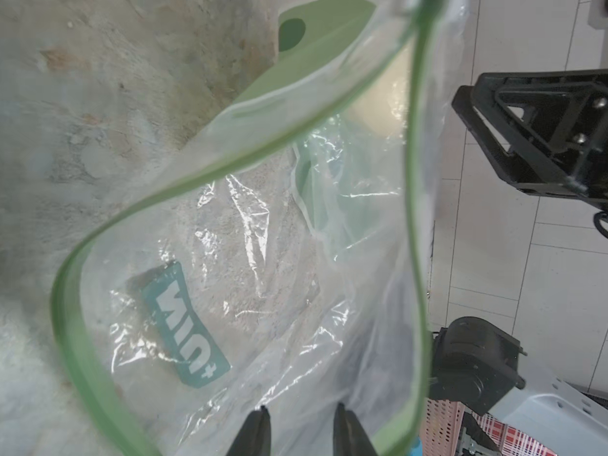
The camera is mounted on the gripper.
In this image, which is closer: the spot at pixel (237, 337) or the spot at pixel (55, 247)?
Looks like the spot at pixel (55, 247).
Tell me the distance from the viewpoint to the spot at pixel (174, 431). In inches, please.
About 6.7 inches.
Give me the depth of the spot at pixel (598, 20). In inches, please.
9.4 inches, roughly.
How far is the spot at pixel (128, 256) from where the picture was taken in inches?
Roughly 5.5 inches.
